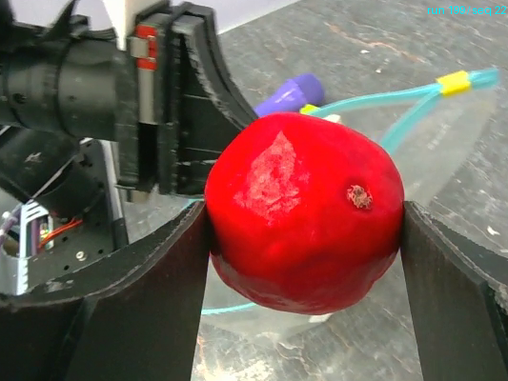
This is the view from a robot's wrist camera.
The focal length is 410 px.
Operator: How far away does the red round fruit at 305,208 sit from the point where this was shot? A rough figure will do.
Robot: 12cm
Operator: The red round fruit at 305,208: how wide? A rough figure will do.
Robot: 6cm
